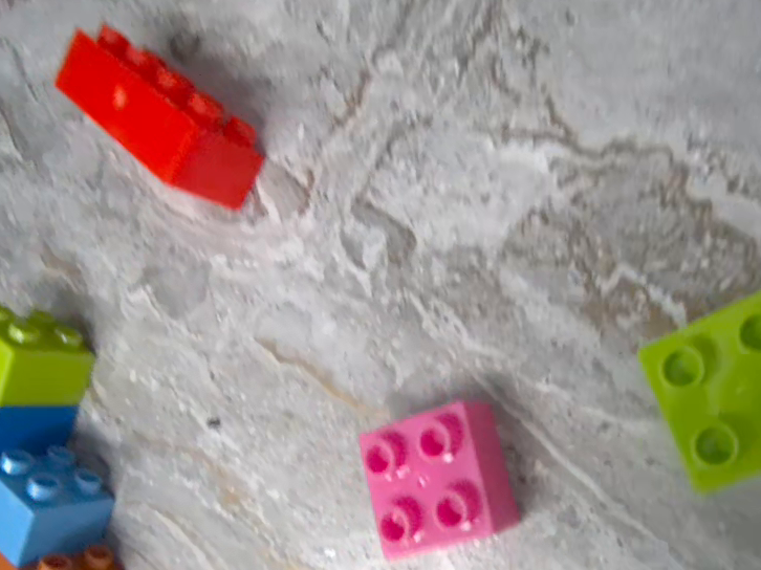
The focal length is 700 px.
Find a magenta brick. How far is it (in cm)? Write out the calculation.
Location: (435, 467)
Opposite edges: (421, 414), (453, 545)
Span in the image = sqrt((453 - 421)**2 + (545 - 414)**2) = 135 px
Real span ~ 3.1 cm
Distance = focal length * real span / span in the image = 700 * 3.1 / 135 = 16.1 cm
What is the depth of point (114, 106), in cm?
21.0
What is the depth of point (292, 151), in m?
0.220
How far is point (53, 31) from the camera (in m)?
0.272
